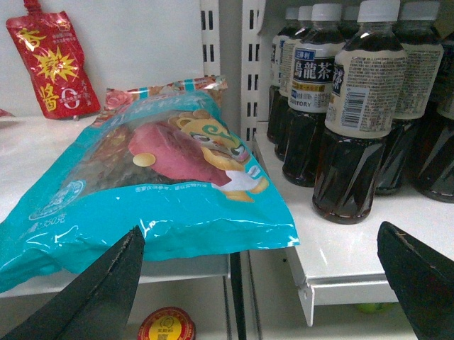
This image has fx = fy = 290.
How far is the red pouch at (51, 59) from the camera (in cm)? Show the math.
True size: about 9.1 cm
Opposite edges: (27, 69), (81, 47)
Size in the image = sqrt((81 - 27)^2 + (69 - 47)^2) = 58 px
Distance = focal length * true size / size in the image = 290 * 9.1 / 58 = 45.5 cm
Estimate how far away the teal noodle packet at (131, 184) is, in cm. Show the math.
True size: about 20.6 cm
Opposite edges: (18, 202), (258, 164)
Size in the image = sqrt((258 - 18)^2 + (202 - 164)^2) = 243 px
Distance = focal length * true size / size in the image = 290 * 20.6 / 243 = 24.6 cm
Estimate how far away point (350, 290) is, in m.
0.25
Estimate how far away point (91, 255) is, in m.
0.19
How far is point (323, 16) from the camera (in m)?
0.29
